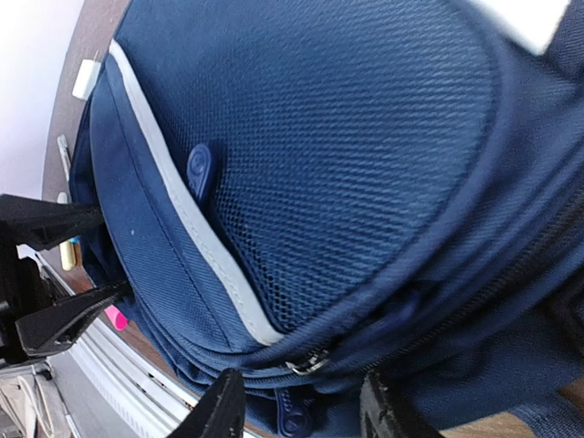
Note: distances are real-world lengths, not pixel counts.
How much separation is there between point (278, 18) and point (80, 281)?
0.422 m

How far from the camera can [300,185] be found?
0.266 ft

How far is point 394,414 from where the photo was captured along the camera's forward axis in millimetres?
62

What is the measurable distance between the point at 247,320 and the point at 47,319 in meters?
0.131

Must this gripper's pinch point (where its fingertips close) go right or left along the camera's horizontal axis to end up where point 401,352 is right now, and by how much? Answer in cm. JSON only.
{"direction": "right", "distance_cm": 3.0}

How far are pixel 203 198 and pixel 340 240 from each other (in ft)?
0.164

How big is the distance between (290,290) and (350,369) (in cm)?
3.4

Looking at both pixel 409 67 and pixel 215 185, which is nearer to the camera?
pixel 409 67

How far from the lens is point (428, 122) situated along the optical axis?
0.063 m

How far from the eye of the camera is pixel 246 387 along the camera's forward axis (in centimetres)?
10.9

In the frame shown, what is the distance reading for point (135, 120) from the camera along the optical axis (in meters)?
0.129

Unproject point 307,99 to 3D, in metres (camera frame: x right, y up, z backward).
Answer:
(0.003, 0.032, -0.080)

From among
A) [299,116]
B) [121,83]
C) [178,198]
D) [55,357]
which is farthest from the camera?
[55,357]

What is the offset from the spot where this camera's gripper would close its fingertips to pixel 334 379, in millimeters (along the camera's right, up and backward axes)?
(11, 1, -1)

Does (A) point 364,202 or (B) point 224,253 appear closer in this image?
(A) point 364,202

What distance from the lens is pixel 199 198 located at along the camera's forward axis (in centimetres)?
10.0

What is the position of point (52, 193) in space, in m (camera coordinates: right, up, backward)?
(-0.447, 0.042, -0.444)

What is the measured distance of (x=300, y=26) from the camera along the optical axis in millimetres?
81

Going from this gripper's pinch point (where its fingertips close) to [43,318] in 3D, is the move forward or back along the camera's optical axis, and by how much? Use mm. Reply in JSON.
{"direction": "forward", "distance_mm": 32}

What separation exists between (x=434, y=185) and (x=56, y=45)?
80.8 cm

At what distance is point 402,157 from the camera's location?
6.6cm

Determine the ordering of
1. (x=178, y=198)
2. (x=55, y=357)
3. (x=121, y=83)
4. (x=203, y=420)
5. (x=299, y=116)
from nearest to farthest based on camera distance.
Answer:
1. (x=203, y=420)
2. (x=299, y=116)
3. (x=178, y=198)
4. (x=121, y=83)
5. (x=55, y=357)

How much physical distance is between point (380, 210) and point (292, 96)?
0.041m

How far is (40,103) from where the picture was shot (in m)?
0.478

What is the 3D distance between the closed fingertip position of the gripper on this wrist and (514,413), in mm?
106

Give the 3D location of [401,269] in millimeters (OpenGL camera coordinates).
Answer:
(24, -12, -67)

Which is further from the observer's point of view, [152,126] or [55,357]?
[55,357]
